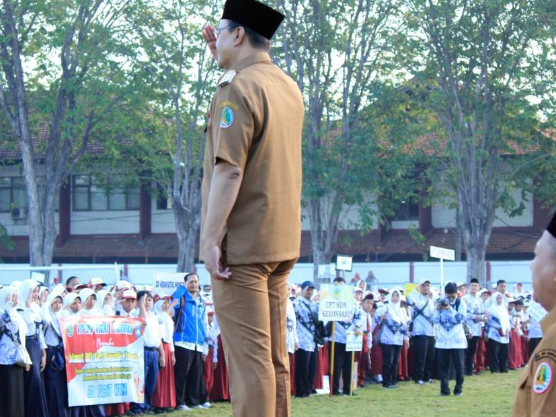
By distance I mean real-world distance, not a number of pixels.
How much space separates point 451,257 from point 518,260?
2270cm

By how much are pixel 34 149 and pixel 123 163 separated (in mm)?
3875

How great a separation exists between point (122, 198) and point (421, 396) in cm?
3398

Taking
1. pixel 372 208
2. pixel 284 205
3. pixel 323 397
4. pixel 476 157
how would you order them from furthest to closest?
pixel 372 208 → pixel 476 157 → pixel 323 397 → pixel 284 205

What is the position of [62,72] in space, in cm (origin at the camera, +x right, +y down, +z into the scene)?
(-748, -473, 3673)

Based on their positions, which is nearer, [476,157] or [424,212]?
[476,157]

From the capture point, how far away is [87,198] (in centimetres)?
5173

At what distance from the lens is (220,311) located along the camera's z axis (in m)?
4.62

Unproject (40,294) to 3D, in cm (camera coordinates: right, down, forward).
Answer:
(-335, 121, 1489)

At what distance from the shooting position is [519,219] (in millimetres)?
47196

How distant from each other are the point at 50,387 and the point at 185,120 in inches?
955

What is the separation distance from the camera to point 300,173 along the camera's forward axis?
4.84m

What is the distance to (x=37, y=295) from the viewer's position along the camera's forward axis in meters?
14.6

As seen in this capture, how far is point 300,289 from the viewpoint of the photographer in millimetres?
20892

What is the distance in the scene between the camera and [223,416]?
1569 centimetres

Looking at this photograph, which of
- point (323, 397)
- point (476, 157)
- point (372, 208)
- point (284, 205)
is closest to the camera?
point (284, 205)

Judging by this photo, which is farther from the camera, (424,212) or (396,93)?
(424,212)

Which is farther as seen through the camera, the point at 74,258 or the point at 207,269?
the point at 74,258

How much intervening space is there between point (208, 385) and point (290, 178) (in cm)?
1369

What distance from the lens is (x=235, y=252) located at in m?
4.57

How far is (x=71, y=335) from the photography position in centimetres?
1500

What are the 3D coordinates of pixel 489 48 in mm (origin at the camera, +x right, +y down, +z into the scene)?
(6769, -5125, 33631)

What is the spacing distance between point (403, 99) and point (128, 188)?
55.1ft
